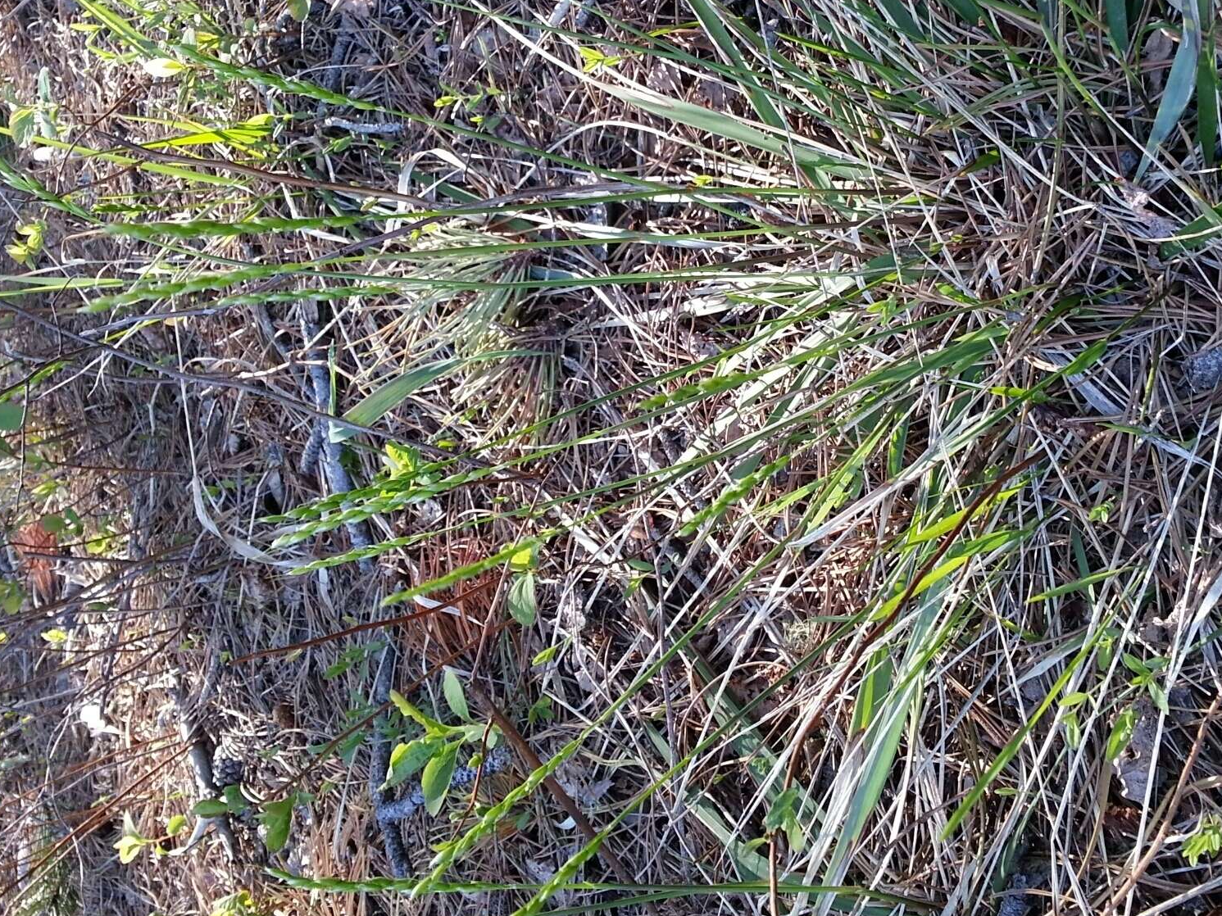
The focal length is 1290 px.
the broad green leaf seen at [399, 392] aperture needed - 11 mm
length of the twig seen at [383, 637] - 305 mm
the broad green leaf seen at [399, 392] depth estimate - 604 mm
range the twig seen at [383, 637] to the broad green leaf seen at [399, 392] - 151 mm
